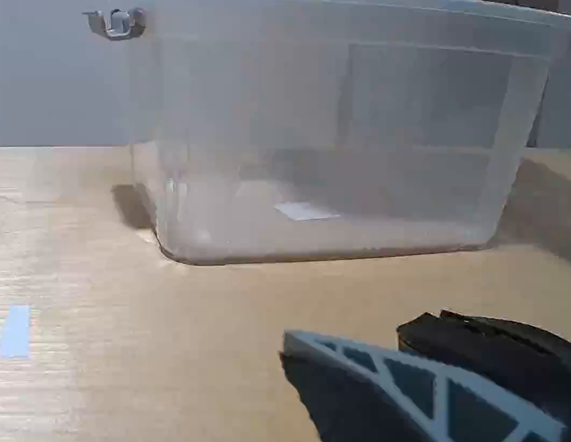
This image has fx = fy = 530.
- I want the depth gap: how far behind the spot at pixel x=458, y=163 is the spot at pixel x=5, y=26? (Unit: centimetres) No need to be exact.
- 93 centimeters
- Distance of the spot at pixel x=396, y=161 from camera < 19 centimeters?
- nope
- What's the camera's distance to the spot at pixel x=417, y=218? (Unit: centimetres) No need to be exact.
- 37 centimeters
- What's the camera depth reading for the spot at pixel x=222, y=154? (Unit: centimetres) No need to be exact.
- 29 centimeters
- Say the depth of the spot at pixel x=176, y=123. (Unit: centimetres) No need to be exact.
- 28 centimeters
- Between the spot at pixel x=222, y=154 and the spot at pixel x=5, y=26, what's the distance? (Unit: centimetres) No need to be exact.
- 134 centimeters
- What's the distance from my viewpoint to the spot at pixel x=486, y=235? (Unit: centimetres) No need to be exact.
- 40 centimeters
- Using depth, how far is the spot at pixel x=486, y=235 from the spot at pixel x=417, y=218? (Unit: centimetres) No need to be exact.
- 7 centimeters
